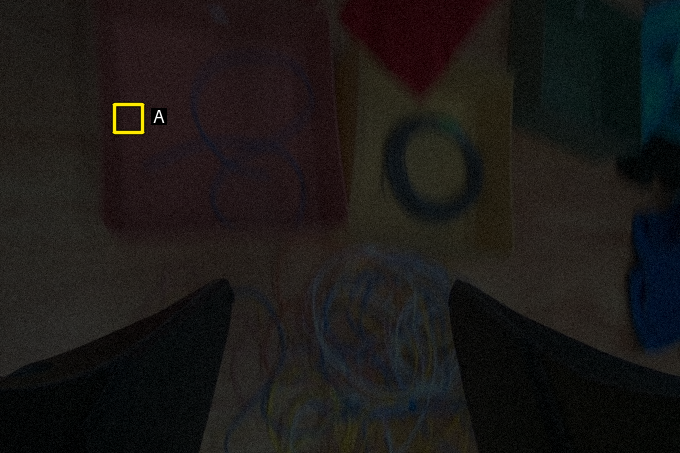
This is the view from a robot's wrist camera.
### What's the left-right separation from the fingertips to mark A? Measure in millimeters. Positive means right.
-178

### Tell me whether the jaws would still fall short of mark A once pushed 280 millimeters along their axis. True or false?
false

